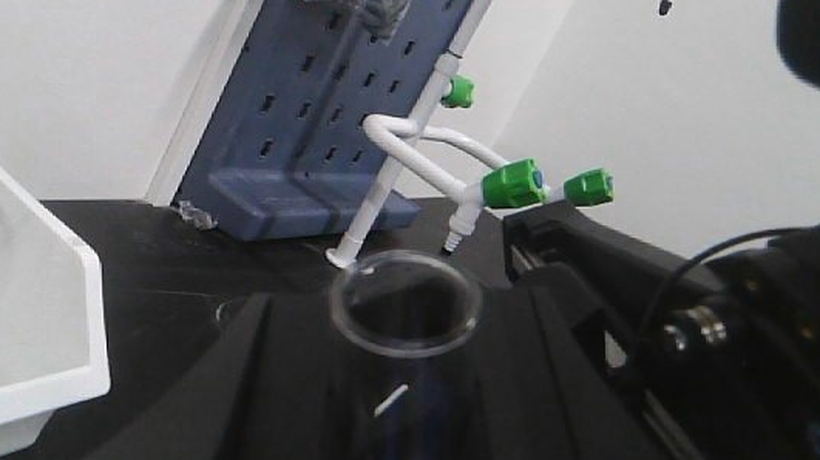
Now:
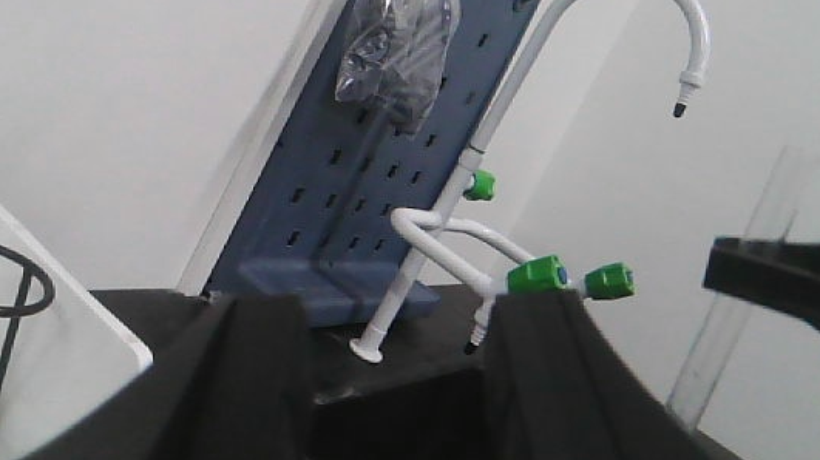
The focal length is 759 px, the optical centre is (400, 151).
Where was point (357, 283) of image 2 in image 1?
[334, 194]
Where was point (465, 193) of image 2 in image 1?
[443, 100]
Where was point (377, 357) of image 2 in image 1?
[353, 265]
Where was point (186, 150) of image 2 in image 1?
[145, 54]
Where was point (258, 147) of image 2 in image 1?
[224, 52]
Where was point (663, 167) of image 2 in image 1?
[648, 75]
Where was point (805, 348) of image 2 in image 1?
hidden
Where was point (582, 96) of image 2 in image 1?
[568, 2]
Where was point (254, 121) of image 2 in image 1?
[217, 23]
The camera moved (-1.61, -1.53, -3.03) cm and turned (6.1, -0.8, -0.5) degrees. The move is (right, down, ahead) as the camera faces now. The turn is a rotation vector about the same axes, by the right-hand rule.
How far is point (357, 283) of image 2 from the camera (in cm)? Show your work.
In image 1: (334, 194)
Lens distortion: small
With the camera's turn undone = (334, 194) rotated by (-6.1, 0.8, 0.5) degrees = (343, 275)
Parallax in x = 343 - 357 = -14 px
Pixels from centre = 343 - 400 = -57 px
Depth = (focal length · move right - pixels from centre · move ahead) / parallax = (759 · (-1.61) - (-57) · (-3.03)) / (-14) = (-1221.99 - 172.71) / (-14) = -1394.7 / (-14) = 99.6 cm
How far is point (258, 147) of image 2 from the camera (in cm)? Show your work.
In image 1: (224, 52)
Lens distortion: small
With the camera's turn undone = (224, 52) rotated by (-6.1, 0.8, 0.5) degrees = (237, 132)
Parallax in x = 237 - 258 = -21 px
Pixels from centre = 237 - 400 = -163 px
Depth = (focal length · move right - pixels from centre · move ahead) / parallax = (759 · (-1.61) - (-163) · (-3.03)) / (-21) = (-1221.99 - 493.89) / (-21) = -1715.88 / (-21) = 81.7 cm
